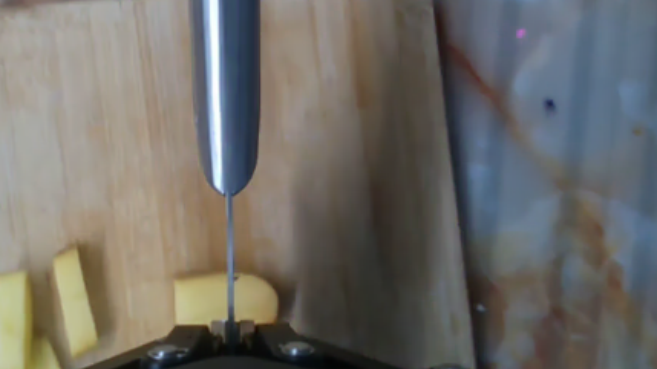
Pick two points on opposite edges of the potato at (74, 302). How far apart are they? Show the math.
Real size ~ 4.3 cm
Edge pixels: (64, 253), (84, 350)
Size in the image = sqrt((84 - 64)**2 + (350 - 253)**2) = 99 px
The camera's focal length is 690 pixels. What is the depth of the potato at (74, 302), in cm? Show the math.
Depth = focal length * real size / size in the image = 690 * 4.3 / 99 = 30.0 cm
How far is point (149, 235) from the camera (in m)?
0.313
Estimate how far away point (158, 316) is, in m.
0.312
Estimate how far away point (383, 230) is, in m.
0.321
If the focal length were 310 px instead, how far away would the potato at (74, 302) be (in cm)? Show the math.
Depth = focal length * real size / size in the image = 310 * 4.3 / 99 = 13.5 cm
